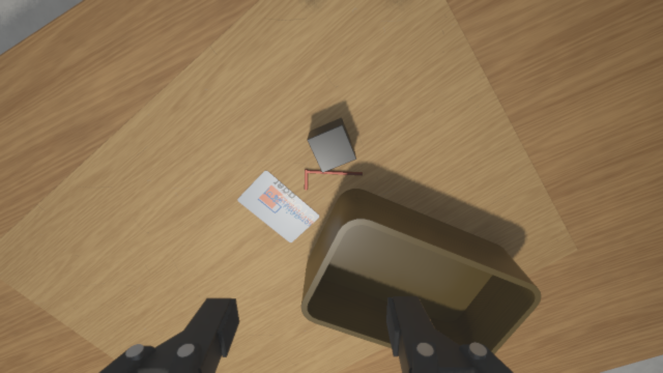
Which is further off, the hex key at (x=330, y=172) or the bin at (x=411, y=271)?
the bin
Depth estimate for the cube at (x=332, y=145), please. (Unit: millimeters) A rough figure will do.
313 mm
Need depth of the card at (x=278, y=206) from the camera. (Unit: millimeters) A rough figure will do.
382 mm
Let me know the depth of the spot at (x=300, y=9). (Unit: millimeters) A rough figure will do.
301 mm
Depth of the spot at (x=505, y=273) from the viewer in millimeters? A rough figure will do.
330 mm
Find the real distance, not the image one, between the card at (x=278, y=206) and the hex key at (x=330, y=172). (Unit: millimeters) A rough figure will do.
78 mm
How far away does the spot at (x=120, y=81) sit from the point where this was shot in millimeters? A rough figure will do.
329 mm
